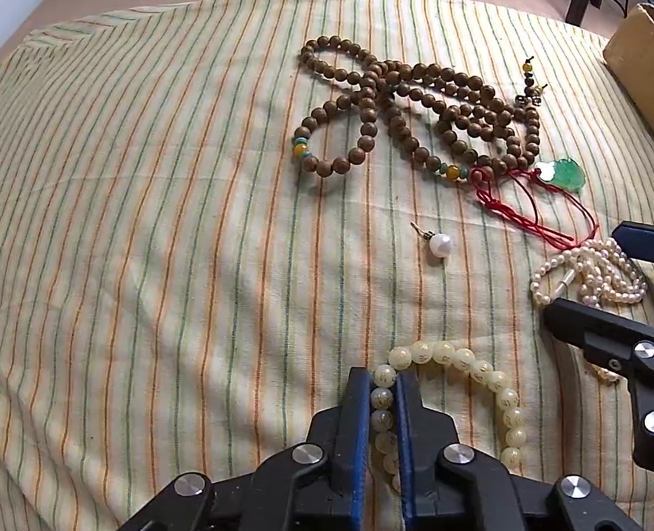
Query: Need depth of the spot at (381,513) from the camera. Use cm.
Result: 10.1
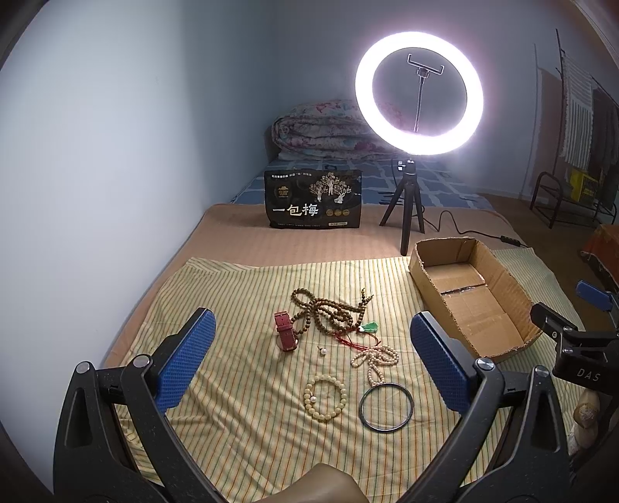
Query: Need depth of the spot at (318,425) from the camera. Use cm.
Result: 22.5
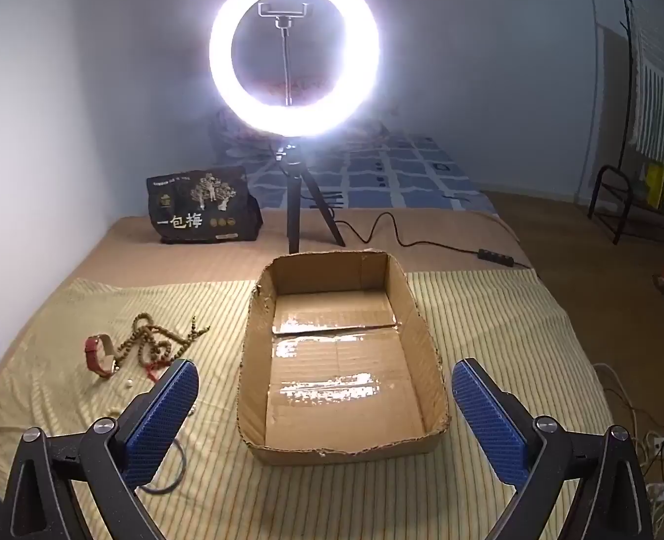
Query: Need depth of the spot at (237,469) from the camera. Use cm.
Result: 22.8
